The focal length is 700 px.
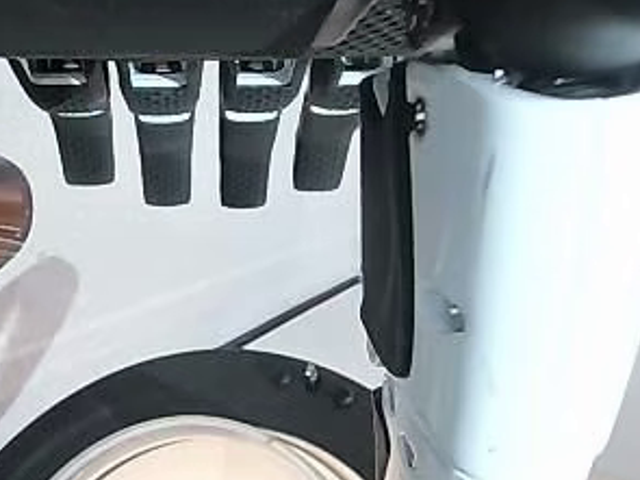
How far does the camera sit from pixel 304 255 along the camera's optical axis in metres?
1.512

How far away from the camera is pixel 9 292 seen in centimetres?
77.7

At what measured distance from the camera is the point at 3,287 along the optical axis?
76.5 cm

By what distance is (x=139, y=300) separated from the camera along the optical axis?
3.315 ft

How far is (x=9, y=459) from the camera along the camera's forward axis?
53.5cm

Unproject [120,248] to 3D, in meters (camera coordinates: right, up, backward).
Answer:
(-0.277, -0.012, -0.944)

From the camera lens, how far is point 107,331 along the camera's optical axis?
954 millimetres

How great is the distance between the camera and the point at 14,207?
32.6 cm

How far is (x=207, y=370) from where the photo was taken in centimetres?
56.3

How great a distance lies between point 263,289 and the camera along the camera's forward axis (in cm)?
136.5
